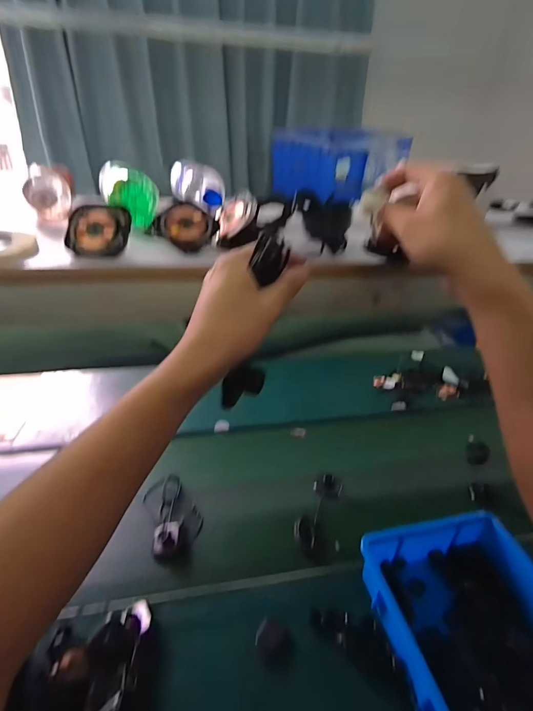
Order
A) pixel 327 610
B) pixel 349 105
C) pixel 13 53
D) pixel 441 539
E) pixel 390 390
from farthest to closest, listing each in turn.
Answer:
1. pixel 349 105
2. pixel 13 53
3. pixel 390 390
4. pixel 441 539
5. pixel 327 610

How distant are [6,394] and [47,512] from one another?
3.718 feet

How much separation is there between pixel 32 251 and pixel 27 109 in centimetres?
242.5

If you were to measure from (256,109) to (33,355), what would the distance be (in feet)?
6.908

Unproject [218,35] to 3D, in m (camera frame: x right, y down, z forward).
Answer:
(-0.285, -1.881, 2.098)

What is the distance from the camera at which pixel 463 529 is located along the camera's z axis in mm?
655

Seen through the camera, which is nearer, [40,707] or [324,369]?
[40,707]

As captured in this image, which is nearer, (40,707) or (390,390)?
(40,707)

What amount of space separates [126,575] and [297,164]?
1.904 metres

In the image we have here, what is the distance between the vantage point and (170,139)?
232.6 centimetres

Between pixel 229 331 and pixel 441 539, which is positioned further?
pixel 441 539

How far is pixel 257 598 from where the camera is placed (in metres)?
0.609

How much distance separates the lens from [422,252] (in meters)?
0.278

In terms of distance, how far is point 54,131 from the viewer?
2.118m

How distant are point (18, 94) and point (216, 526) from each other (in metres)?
2.600

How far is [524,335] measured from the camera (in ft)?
0.801

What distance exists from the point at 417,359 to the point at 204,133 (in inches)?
81.86

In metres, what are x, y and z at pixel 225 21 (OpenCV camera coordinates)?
(-0.240, -1.942, 2.080)

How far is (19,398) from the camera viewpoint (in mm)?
1137

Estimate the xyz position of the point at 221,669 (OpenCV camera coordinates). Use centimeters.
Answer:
(-6.7, 46.6, 53.1)

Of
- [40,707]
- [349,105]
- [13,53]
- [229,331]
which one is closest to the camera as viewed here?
[229,331]

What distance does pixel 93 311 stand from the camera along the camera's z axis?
1.182m

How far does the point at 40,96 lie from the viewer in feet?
6.660
